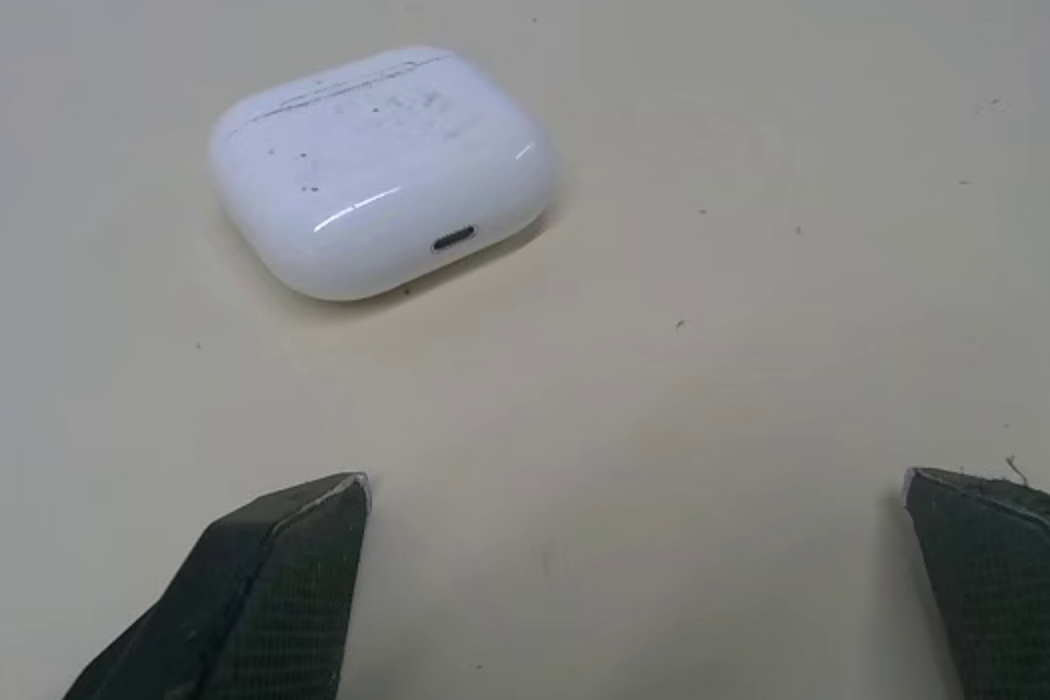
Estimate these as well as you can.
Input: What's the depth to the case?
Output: 12 centimetres
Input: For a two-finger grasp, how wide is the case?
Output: 5 centimetres
